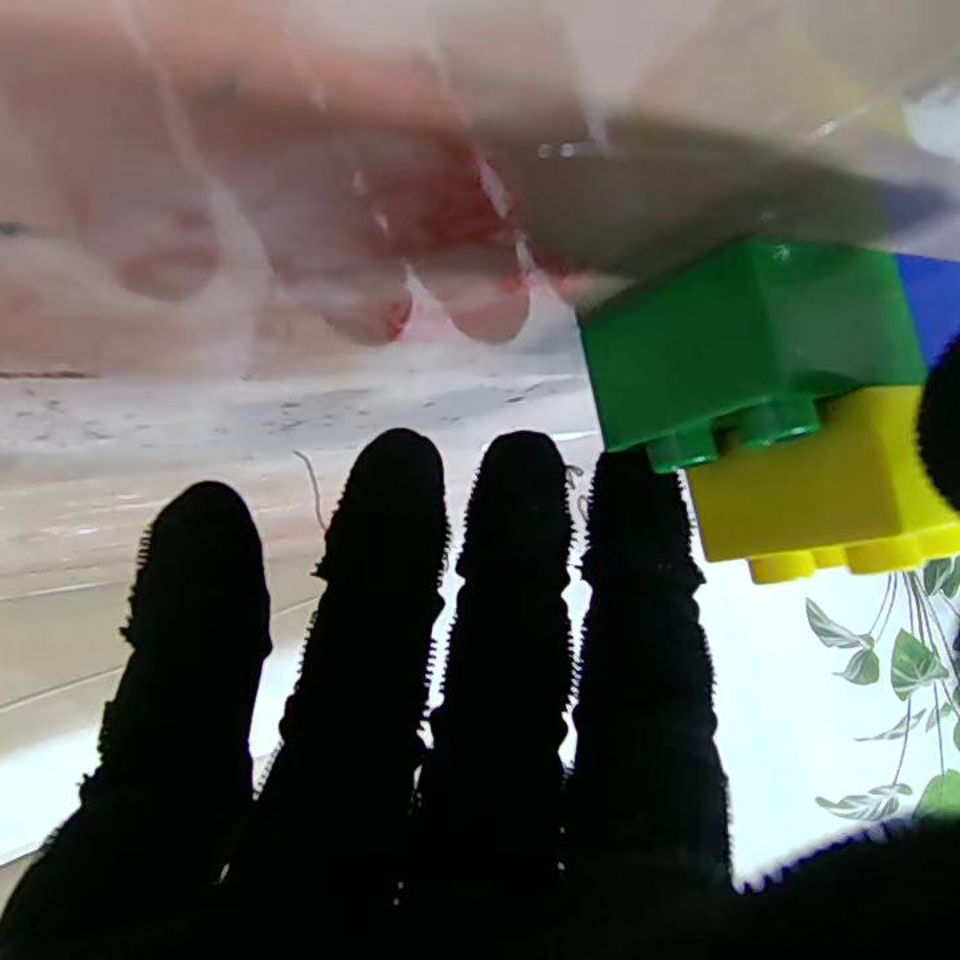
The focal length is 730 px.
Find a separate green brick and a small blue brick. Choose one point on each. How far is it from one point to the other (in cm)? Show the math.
Separate green brick: pixel (770, 328), depth ~ 7.8 cm
Small blue brick: pixel (954, 291), depth ~ 9.8 cm
Gap in the image plane ~ 3.5 cm
Depth gap = 9.8 - 7.8 = 2.0 cm
Total distance = sqrt(gap in the image plane**2 + depth gap**2) = sqrt(3.5**2 + 2.0**2) = 4.0 cm
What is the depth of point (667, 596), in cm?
10.8
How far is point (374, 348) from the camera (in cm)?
10.2
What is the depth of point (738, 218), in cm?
8.1
